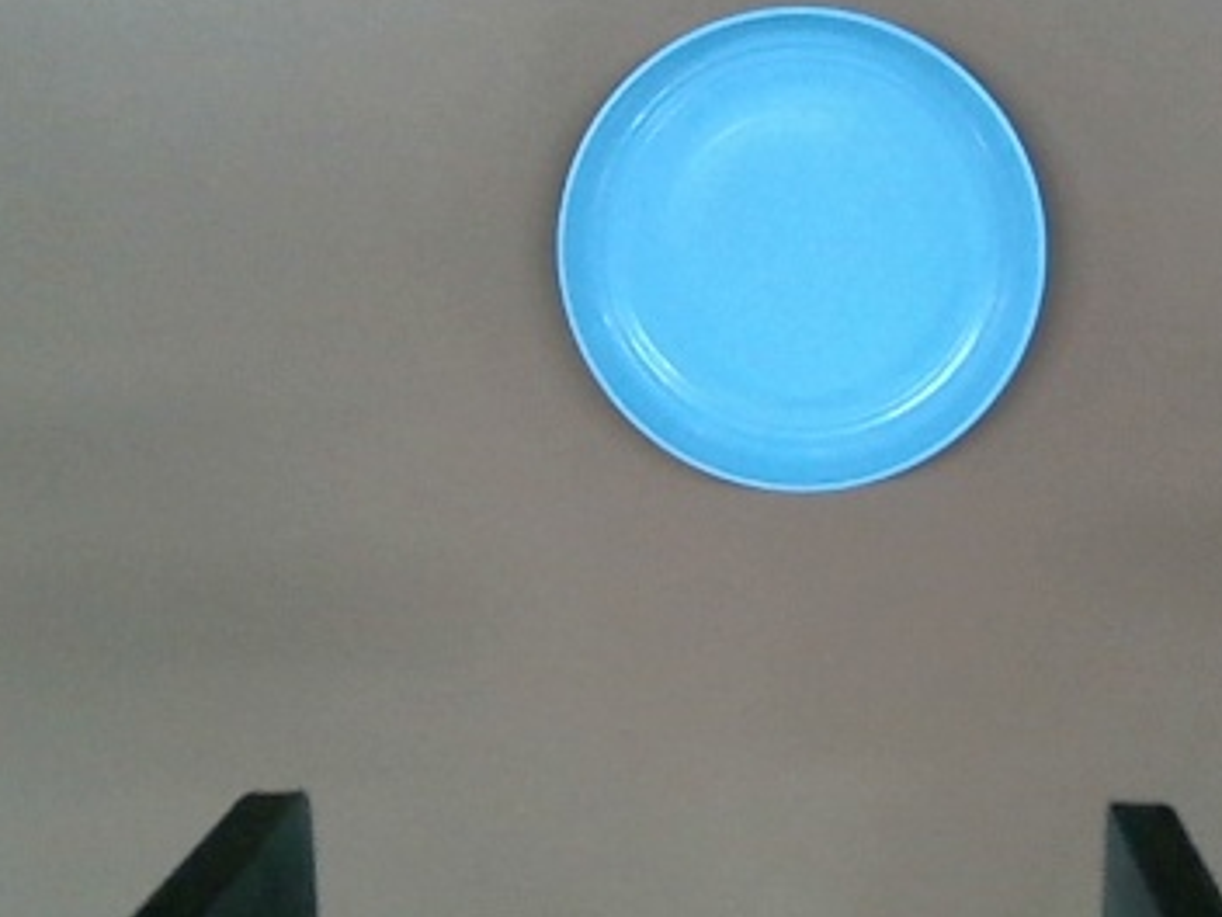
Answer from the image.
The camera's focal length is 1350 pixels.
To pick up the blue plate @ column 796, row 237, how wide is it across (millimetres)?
201 mm
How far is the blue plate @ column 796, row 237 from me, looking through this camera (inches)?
22.4 in
